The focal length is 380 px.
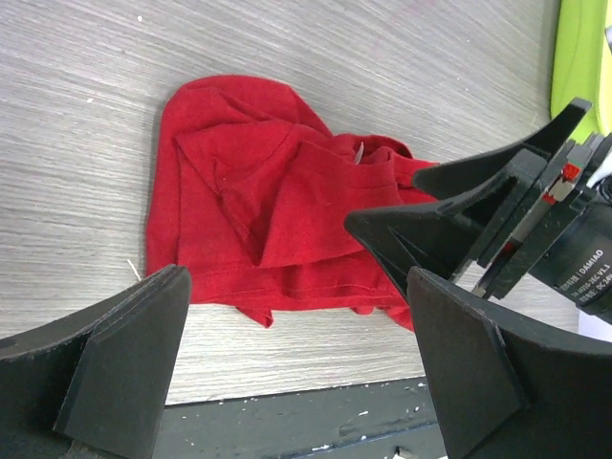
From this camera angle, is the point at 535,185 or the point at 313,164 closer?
the point at 535,185

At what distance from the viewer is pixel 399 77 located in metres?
0.417

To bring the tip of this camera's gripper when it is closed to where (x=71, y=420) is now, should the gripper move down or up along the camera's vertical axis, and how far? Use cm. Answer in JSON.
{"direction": "down", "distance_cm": 1.9}

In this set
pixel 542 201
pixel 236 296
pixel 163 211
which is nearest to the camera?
pixel 542 201

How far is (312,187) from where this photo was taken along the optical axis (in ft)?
0.880

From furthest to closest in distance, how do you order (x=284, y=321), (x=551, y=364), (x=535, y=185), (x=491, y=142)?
(x=491, y=142), (x=284, y=321), (x=535, y=185), (x=551, y=364)

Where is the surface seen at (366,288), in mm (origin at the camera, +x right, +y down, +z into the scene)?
(46, 44, 292)

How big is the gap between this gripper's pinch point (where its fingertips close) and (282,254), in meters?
0.116

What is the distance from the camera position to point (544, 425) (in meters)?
0.068

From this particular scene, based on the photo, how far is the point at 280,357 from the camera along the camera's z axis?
1.125 ft

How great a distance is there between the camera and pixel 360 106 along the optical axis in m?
0.387

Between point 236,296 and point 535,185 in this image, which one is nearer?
point 535,185

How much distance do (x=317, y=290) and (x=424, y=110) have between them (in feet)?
0.905

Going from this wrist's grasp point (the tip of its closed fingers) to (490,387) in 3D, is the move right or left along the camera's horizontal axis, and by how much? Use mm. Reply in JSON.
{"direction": "right", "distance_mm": 45}

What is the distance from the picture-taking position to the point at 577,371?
0.192 ft

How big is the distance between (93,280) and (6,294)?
48mm

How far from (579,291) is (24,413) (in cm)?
21.9

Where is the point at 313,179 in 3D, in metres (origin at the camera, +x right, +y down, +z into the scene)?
(0.004, -0.037, 0.269)

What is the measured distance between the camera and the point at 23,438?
6.4 centimetres

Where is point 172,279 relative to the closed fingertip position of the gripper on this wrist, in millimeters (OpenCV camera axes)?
(-43, -2, -19)

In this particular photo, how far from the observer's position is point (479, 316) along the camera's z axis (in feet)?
0.304

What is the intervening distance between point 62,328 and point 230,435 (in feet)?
0.907

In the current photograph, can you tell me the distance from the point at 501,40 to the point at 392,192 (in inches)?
15.31

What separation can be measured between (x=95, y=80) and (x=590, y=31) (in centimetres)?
66.9

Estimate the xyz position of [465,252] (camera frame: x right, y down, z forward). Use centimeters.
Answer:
(7.9, 1.1, 18.7)

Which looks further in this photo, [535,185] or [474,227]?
[474,227]

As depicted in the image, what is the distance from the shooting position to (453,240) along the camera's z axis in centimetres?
19.0
